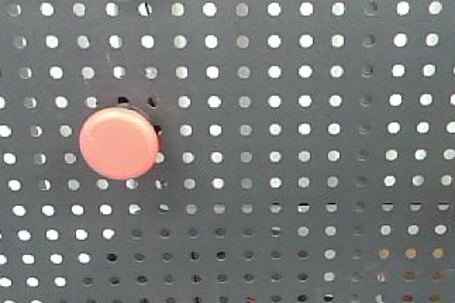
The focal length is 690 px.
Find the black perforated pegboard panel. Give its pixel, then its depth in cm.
(333, 68), 35.3 cm
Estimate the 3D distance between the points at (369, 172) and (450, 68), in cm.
7.0
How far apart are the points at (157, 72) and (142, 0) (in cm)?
3.6
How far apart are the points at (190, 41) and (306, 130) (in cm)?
7.6
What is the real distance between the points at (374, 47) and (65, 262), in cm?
21.3
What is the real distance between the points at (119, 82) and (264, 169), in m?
0.09
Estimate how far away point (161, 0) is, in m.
0.34
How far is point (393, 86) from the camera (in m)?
0.36
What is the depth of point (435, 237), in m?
0.40
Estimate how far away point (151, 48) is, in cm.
34.7
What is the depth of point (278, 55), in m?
0.35
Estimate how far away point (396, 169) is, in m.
0.38
